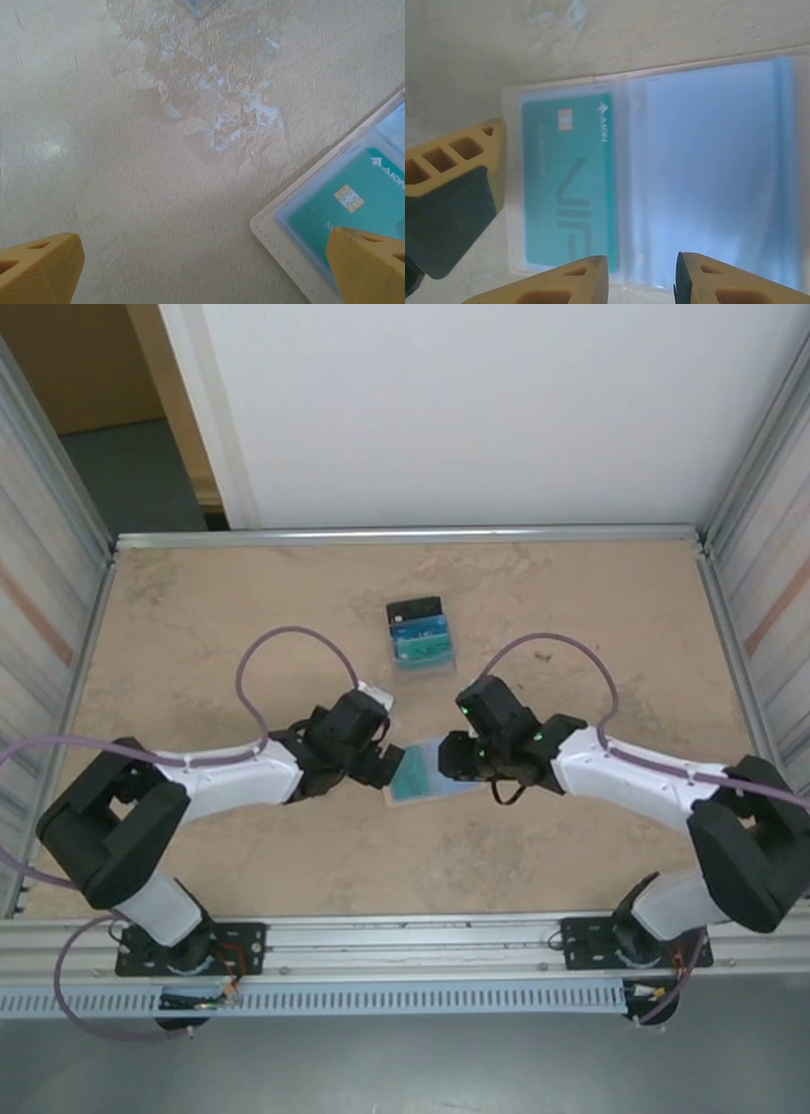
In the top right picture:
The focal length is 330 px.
From the look of it, the teal card at <568, 184> is 0.17 m from the camera.
Getting the fingertips onto the card holder at <710, 178> requires moving 0.03 m right, 0.00 m up and 0.05 m forward.
The left/right gap between the gripper fingers and the teal card at <568, 184> measures 0.04 m left.
